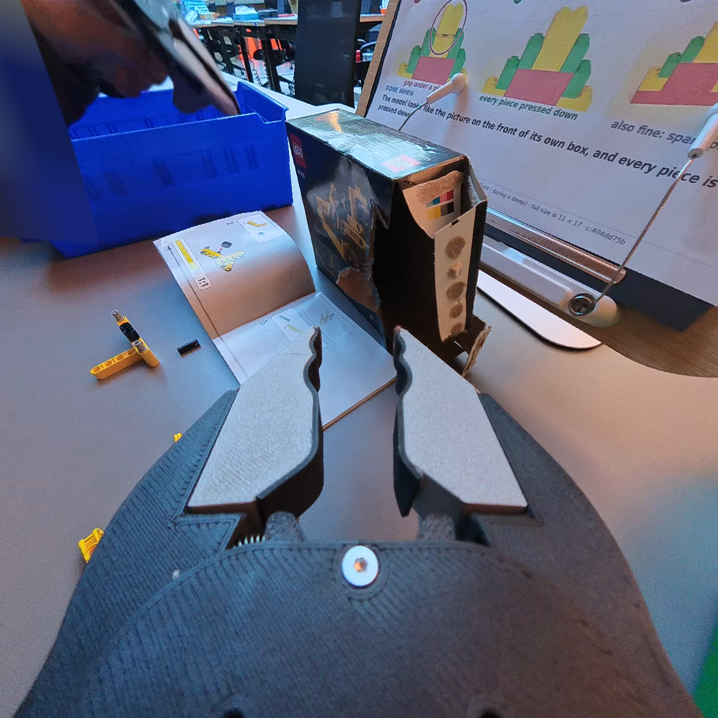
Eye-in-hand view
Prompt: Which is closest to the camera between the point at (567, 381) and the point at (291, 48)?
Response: point at (567, 381)

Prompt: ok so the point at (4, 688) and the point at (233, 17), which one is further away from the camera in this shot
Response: point at (233, 17)

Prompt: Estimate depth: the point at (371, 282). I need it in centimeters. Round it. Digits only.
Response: 20

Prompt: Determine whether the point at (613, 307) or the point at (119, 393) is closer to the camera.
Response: point at (613, 307)

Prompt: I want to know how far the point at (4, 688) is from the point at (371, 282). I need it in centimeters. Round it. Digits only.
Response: 25

